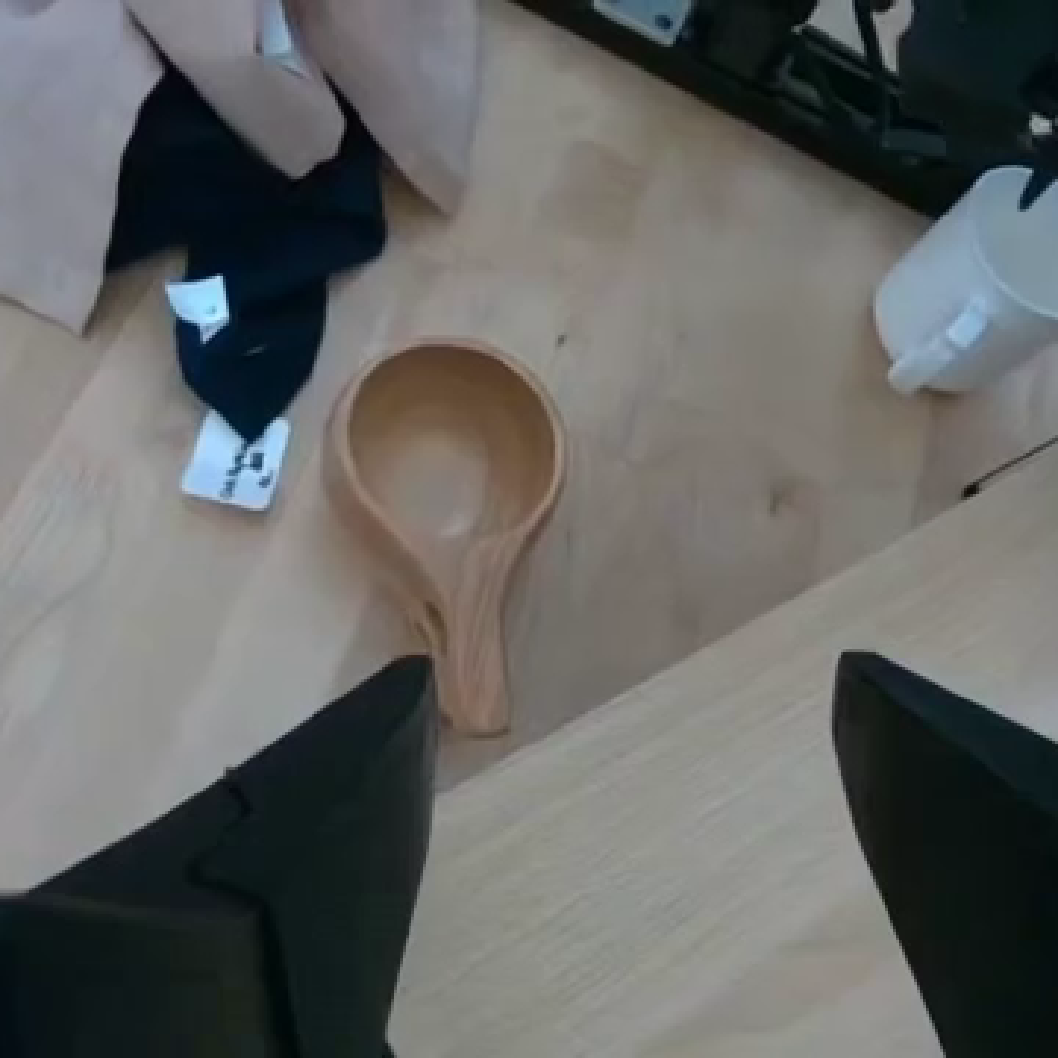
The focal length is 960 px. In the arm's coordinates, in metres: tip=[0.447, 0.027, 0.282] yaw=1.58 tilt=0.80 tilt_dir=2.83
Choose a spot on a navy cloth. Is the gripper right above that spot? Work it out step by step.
Navy cloth: at (274, 233)
Going straight down, the gripper lands at: (356, 865)
Offset right in the image ≈ -0.060 m
Offset up in the image ≈ 0.257 m
Image right, in the arm's axes = (cos(yaw), sin(yaw)) = (cos(1.58), sin(1.58)) = (-0.009, 1.000)
Image up, in the arm's axes = (-sin(yaw), cos(yaw)) = (-1.000, -0.009)
Move = offset right * image right + offset up * image up = -0.060 * (-0.009, 1.000) + 0.257 * (-1.000, -0.009) = (-0.256, -0.062) m
Target = tip + move = (0.447, 0.027) + (-0.256, -0.062) = (0.191, -0.035) m
Distance to move = sqrt((-0.256)^2 + (-0.062)^2) = 0.263 m
Lined up (within 0.02 m)? 0.263 >= 0.02, so no
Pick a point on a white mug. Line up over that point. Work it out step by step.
White mug: at (1006, 277)
Going straight down, the gripper lands at: (356, 865)
Offset right in the image ≈ 0.271 m
Offset up in the image ≈ 0.262 m
Image right, in the arm's axes = (cos(yaw), sin(yaw)) = (cos(1.58), sin(1.58)) = (-0.009, 1.000)
Image up, in the arm's axes = (-sin(yaw), cos(yaw)) = (-1.000, -0.009)
Move = offset right * image right + offset up * image up = 0.271 * (-0.009, 1.000) + 0.262 * (-1.000, -0.009) = (-0.264, 0.269) m
Target = tip + move = (0.447, 0.027) + (-0.264, 0.269) = (0.183, 0.296) m
Distance to move = sqrt((-0.264)^2 + 0.269^2) = 0.377 m
Lined up before moving (within 0.02 m)? 0.377 >= 0.02, so no
